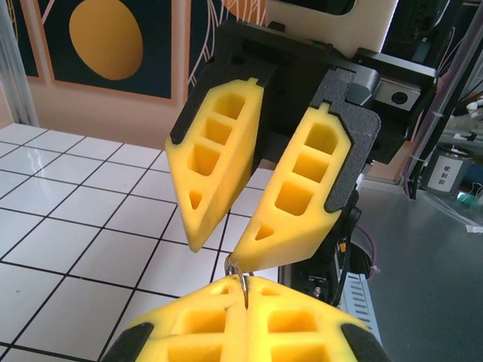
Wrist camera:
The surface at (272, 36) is 35.0 cm above the table.
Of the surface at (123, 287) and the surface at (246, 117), the surface at (246, 117) is higher.
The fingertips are 28.7 cm off the table.
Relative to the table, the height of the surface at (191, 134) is 31.8 cm.
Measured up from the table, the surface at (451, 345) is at 0.0 cm.
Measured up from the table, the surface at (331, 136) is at 32.5 cm.
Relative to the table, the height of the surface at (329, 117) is 33.0 cm.
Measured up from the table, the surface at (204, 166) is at 30.6 cm.
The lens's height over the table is 36.7 cm.
